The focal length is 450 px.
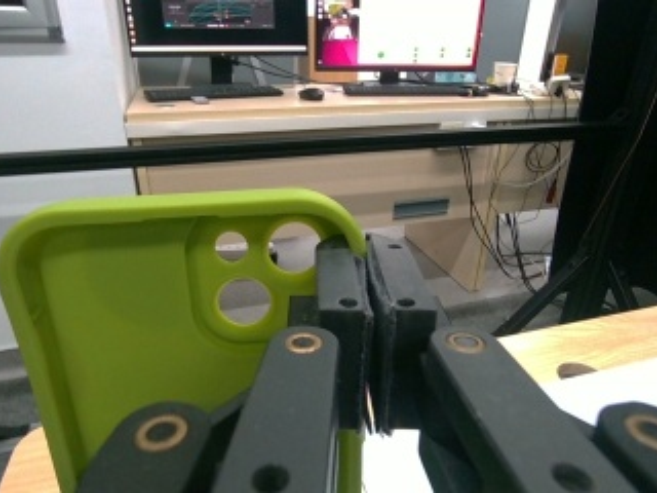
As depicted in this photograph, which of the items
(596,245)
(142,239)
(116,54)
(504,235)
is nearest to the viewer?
(142,239)

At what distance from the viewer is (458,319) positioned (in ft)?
5.463

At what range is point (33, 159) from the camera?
85.3 centimetres

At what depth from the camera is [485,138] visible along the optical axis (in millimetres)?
1168

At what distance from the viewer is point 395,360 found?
80 millimetres

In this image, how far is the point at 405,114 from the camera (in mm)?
1380

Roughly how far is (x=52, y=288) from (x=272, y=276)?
5.4cm

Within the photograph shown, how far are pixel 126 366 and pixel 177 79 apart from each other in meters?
1.975

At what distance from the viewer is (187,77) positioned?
1858mm

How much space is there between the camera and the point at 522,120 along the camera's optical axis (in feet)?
5.162

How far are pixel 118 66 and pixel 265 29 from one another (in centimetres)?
58.1

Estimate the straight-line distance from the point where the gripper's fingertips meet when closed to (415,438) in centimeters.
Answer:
31.2

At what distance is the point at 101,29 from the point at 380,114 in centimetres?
77.5

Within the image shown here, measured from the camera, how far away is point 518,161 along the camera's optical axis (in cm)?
162.4

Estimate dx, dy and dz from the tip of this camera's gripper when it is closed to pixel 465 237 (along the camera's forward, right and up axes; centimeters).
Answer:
(170.4, 54.3, 4.4)

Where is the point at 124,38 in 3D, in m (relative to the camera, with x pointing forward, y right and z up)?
(1.428, -0.670, 0.683)

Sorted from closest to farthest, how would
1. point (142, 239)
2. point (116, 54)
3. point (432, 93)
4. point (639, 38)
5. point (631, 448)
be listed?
point (631, 448) < point (142, 239) < point (116, 54) < point (639, 38) < point (432, 93)

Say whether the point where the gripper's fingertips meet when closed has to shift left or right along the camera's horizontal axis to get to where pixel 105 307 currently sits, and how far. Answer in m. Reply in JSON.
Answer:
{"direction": "left", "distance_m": 0.062}

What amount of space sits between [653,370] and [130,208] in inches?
21.34

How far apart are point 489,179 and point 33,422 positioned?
1.624 m

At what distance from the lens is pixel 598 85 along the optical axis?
4.142ft

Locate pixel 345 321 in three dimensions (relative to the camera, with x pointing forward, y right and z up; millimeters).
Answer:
(80, 3, -13)

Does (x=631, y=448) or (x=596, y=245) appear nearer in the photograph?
(x=631, y=448)

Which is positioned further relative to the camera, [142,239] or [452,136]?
[452,136]

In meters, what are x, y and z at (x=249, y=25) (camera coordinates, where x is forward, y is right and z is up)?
(1.519, -0.273, 0.760)

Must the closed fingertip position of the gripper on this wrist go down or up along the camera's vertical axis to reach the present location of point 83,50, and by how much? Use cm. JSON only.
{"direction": "up", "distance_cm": 47.8}

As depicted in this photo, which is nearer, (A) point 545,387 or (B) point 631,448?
(B) point 631,448
